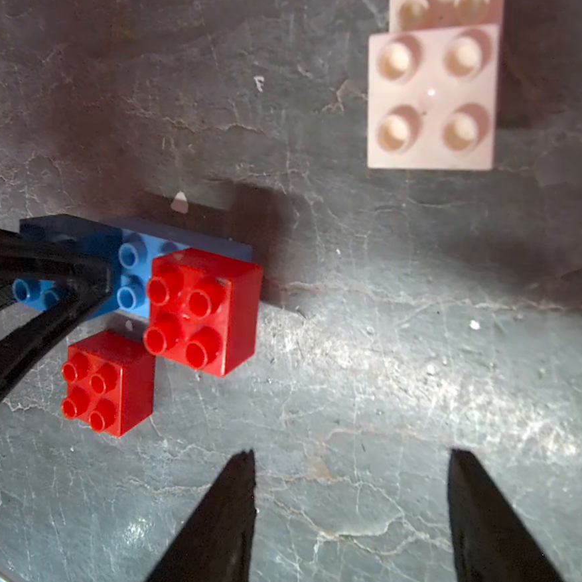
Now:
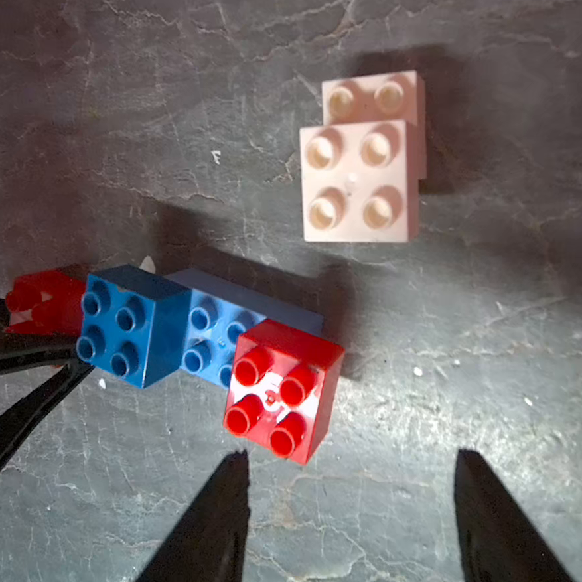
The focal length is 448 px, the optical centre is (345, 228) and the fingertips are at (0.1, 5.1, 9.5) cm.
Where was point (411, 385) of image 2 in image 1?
[465, 339]
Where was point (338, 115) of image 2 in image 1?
[408, 27]
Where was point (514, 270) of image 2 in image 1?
out of view
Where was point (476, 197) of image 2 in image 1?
[556, 132]
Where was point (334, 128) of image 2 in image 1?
[412, 35]
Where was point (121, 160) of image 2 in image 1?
[154, 86]
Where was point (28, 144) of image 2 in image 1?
[53, 68]
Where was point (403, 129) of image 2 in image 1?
[494, 36]
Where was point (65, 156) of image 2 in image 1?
[93, 82]
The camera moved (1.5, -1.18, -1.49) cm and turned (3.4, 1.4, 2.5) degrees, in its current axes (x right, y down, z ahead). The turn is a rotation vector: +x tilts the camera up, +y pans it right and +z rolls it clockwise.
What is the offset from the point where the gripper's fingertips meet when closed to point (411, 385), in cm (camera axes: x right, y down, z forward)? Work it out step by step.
Same point in image 1: (465, 339)
Lens distortion: small
With the camera's turn undone = (465, 339) rotated by (-3.4, -1.4, -2.5) degrees = (461, 362)
Shift in x = 461 - 411 = 50 px
Pixels from centre = 461 - 345 = 116 px
Depth = (focal length * move right - pixels from centre * move ahead) / shift = (448 * 1.5 - 116 * (-1.49)) / 50 = (672 - (-172.84)) / 50 = 844.84 / 50 = 16.9 cm
Right of the camera ≈ 2.5 cm
Down from the camera ≈ 5.5 cm
Offset = (right, down, depth) - fingertips = (2.5, 5.5, 16.9) - (0.1, 5.1, 9.5) = (2.4, 0.4, 7.4) cm
If I closed now, would that point be between the fingertips? no
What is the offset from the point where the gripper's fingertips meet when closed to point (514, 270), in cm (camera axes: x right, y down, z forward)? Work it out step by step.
Same point in image 1: out of view, so can't triangulate
Depth by eye ≈ 15.3 cm
Right of the camera = (x - centre x) * depth / focal length = (514 - 345) * 15.3 / 448 = 5.8 cm
Down from the camera = (y - centre y) * depth / focal length = (270 - 228) * 15.3 / 448 = 1.4 cm
Offset = (right, down, depth) - fingertips = (5.8, 1.4, 15.3) - (0.1, 5.1, 9.5) = (5.7, -3.7, 5.8) cm
If I closed now, would that point be between the fingertips? no
